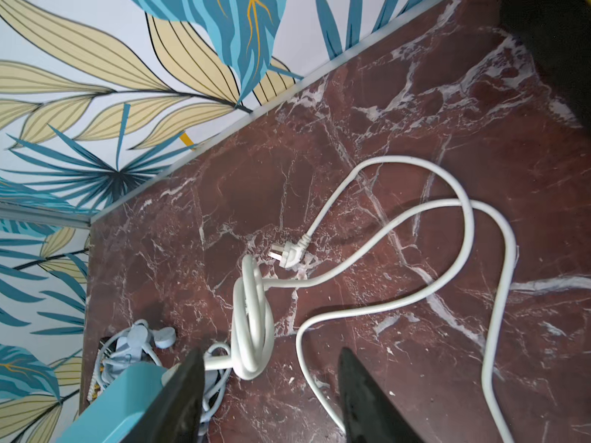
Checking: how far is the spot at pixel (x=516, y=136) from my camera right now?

278 mm.

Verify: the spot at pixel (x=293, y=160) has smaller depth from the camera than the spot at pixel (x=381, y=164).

No

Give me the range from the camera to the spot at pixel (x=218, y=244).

Approximately 438 mm.

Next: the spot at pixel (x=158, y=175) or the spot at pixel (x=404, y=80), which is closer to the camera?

I'd say the spot at pixel (x=404, y=80).

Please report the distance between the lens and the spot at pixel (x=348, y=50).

Its depth is about 394 mm.

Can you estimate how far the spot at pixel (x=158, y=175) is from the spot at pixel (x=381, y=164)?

518 mm or so.

